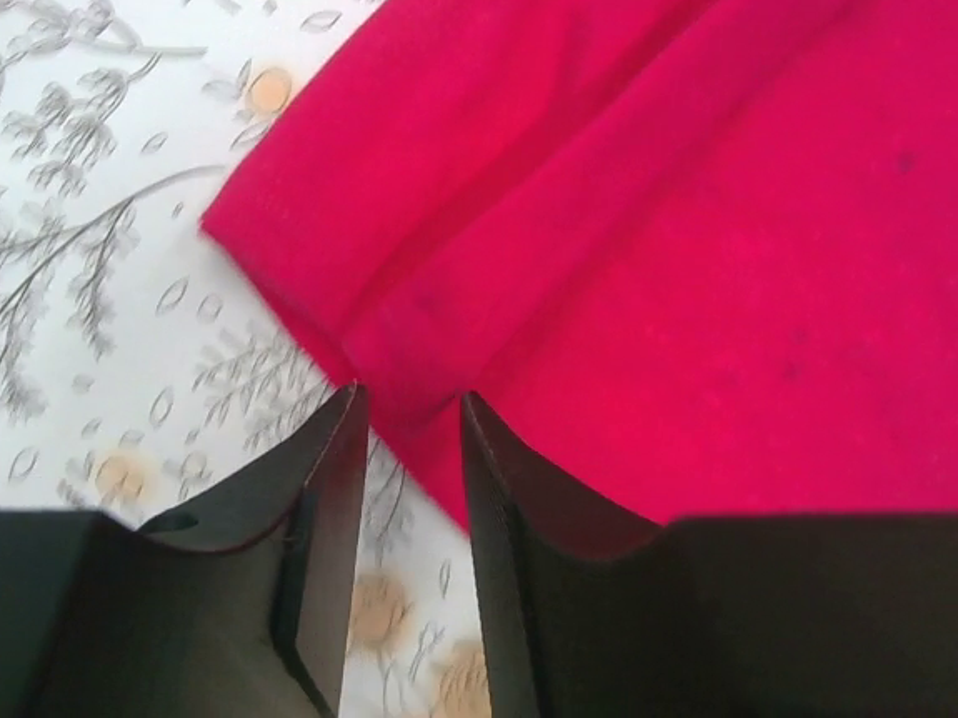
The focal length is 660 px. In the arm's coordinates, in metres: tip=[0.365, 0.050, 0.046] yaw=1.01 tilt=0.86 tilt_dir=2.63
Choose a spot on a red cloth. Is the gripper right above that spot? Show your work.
Red cloth: pixel (622, 180)
Where the gripper would land: (414, 392)
Error right in the image ≈ 0.053 m
Error up in the image ≈ 0.055 m
Image right, in the arm's axes = (cos(yaw), sin(yaw)) = (cos(1.01), sin(1.01)) = (0.532, 0.847)
Image up, in the arm's axes = (-sin(yaw), cos(yaw)) = (-0.847, 0.532)
Move = error right × image right + error up × image up = 0.053 × (0.532, 0.847) + 0.055 × (-0.847, 0.532) = (-0.018, 0.074) m
Goal = tip + move = (0.365, 0.050) + (-0.018, 0.074) = (0.347, 0.124) m
Distance to move = √((-0.018)² + 0.074²) = 0.076 m
Lined up (within 0.02 m)? 0.076 ≥ 0.02, so no
